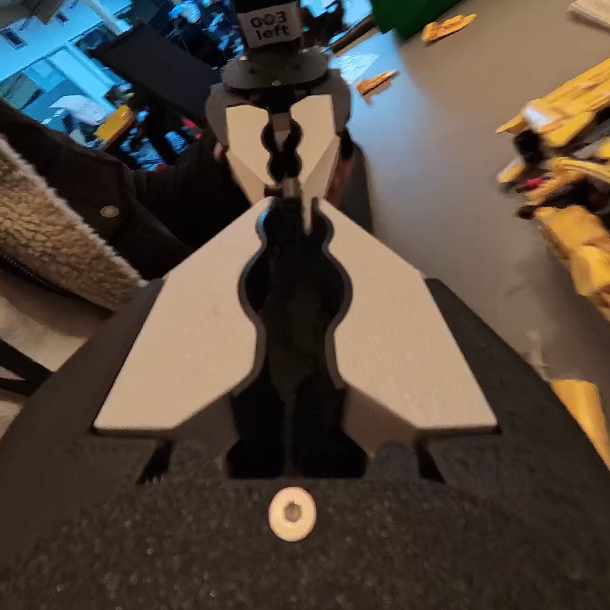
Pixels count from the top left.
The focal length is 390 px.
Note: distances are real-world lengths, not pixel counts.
Input: How far is point (408, 216) from point (93, 420)?
Output: Between point (408, 216) and point (93, 420), the distance is 28.2cm.
Input: Roughly how far is point (73, 100) from point (415, 326) in the actual scene?
Output: A straight line from point (73, 100) to point (415, 326) would be 411.3cm long.
Input: Point (73, 100) is how far from the camera?
Output: From the viewpoint of this photo, point (73, 100) is 315.2cm away.
Input: Estimate the distance between the camera and point (239, 204).
Output: The picture puts point (239, 204) at a depth of 41.1cm.
Input: Point (124, 201) is how far from the camera?
Output: Point (124, 201) sits 37.3cm from the camera.
Input: What depth would a depth sensor at the camera report for point (415, 326)?
Output: The range from the camera to point (415, 326) is 8.4cm.
Input: in the picture how much farther away point (408, 216) is than point (93, 420)
Output: Taking point (93, 420) as the reference, point (408, 216) is farther away by 24.0cm.
Input: Point (124, 201) is how far from point (239, 204)?
Output: The estimated distance from point (124, 201) to point (239, 204) is 11.4cm.
